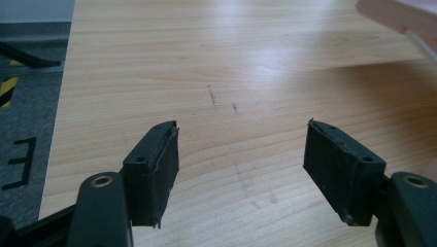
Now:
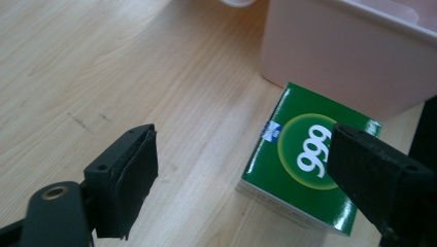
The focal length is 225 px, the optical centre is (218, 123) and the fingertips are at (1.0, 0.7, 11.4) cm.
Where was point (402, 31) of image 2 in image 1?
out of view
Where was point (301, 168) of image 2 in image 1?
out of view
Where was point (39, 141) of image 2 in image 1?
[172, 88]
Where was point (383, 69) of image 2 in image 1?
out of view
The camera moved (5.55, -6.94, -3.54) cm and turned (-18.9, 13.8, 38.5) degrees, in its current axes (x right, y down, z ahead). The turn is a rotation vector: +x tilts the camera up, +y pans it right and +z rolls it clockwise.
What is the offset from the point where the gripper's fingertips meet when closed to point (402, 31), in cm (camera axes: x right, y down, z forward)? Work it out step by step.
In image 1: out of view, so can't triangulate
Depth ≈ 14.3 cm
Right of the camera ≈ 11.8 cm
Down from the camera ≈ -6.0 cm
Offset = (right, down, depth) − fingertips = (11.8, -6.0, 14.3) − (1.0, 0.7, 11.4) = (10.8, -6.7, 2.9) cm
Would the fingertips close on that exact spot? no
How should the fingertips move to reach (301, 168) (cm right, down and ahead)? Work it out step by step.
In image 1: out of view, so can't triangulate
Depth ≈ 15.1 cm
Right of the camera = (x − centre x) × depth ÷ focal length = (301 − 218) × 15.1 ÷ 225 = 5.6 cm
Down from the camera = (y − centre y) × depth ÷ focal length = (168 − 123) × 15.1 ÷ 225 = 3.0 cm
Offset = (right, down, depth) − fingertips = (5.6, 3.0, 15.1) − (1.0, 0.7, 11.4) = (4.6, 2.3, 3.7) cm
Would the fingertips close on that exact spot? no
